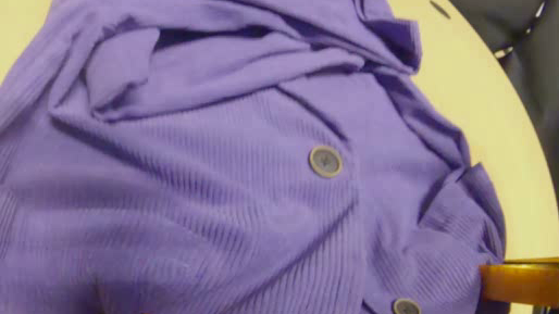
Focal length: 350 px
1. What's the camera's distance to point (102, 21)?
16.8 cm
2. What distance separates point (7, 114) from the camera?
13.4 cm
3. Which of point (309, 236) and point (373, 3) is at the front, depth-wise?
point (309, 236)
